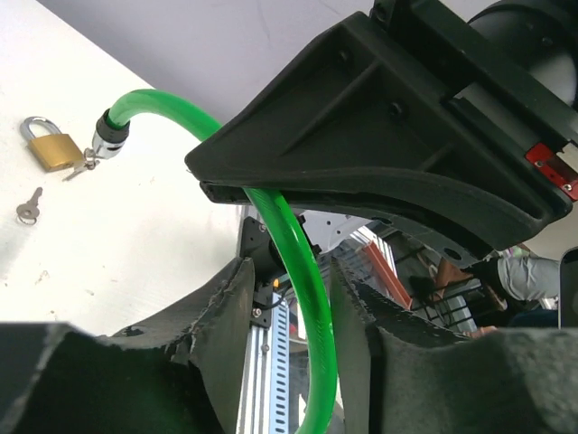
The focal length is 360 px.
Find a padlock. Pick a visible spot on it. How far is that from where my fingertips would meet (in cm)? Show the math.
Where the fingertips would meet: pixel (289, 263), depth ~ 14.9 cm
Padlock: pixel (55, 149), depth ~ 41.8 cm
Ahead = object depth - fingertip depth = 41.8 - 14.9 = 26.9 cm
Right of the fingertips ~ -27.9 cm
Down from the fingertips ~ -10.3 cm
Distance = sqrt(ahead**2 + right**2 + down**2) = sqrt(26.9**2 + (-27.9)**2 + (-10.3)**2) = 40.1 cm
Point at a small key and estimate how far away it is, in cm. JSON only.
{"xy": [27, 212], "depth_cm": 37.8}
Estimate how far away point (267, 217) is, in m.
0.135
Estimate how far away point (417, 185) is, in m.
0.115
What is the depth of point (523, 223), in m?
0.104
